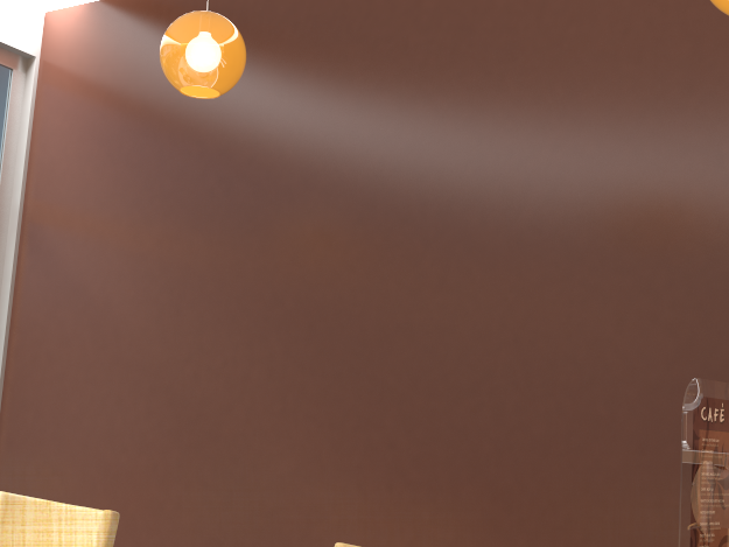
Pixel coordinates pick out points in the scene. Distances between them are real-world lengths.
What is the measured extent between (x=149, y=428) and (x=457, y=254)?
200cm

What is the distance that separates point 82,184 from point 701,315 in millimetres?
3682

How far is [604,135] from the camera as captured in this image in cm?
409

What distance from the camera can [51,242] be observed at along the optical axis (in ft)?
19.7

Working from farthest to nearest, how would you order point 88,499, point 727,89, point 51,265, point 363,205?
point 51,265 > point 88,499 > point 363,205 > point 727,89

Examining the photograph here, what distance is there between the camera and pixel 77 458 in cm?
564

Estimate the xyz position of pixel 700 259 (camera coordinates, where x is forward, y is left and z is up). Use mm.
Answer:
(3726, -1185, 49)

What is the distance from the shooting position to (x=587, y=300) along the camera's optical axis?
404 cm

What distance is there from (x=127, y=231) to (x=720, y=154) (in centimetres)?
325

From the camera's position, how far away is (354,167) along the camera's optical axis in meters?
4.92

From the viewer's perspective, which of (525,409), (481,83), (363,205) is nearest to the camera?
(525,409)

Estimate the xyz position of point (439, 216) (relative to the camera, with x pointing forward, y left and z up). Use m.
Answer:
(4.58, -0.33, 0.25)

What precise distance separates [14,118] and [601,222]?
3.84 metres

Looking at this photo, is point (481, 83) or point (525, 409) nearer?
point (525, 409)

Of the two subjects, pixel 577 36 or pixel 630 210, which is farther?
pixel 577 36

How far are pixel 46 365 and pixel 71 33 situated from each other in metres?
2.02

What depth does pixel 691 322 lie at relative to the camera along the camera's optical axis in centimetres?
372

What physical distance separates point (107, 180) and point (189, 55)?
2.61 m

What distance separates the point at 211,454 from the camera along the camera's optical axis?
5150mm

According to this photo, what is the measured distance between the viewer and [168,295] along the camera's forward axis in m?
5.48

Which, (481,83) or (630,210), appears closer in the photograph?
(630,210)

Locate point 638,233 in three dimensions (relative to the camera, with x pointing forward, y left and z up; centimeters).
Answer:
(393, -102, 15)

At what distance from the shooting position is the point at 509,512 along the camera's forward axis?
13.6 ft
